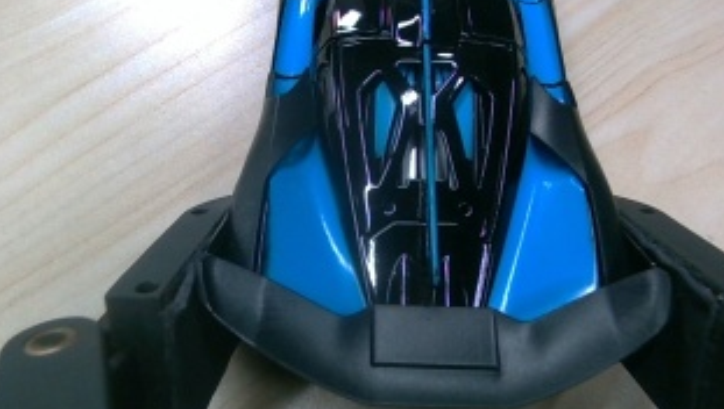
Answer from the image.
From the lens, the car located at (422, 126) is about 77 millimetres away.
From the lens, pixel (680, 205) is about 115 millimetres away.
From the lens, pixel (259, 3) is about 150 millimetres away.
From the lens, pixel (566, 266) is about 71 millimetres away.
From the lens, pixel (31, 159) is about 123 millimetres away.
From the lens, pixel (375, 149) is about 77 millimetres away.
